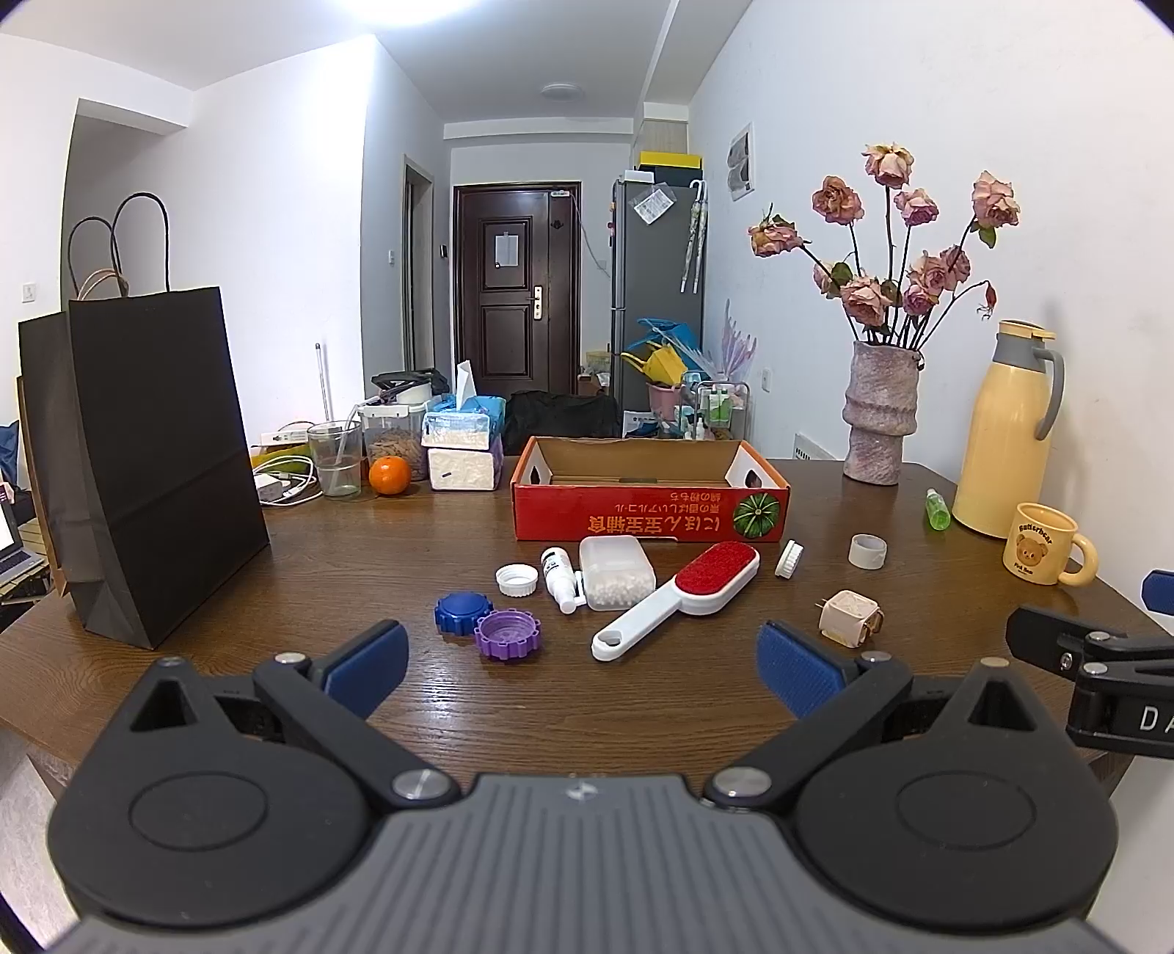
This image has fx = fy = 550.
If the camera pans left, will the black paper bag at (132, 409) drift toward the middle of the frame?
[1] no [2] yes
[2]
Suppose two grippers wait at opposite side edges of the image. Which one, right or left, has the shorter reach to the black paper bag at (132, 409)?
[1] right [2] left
[2]
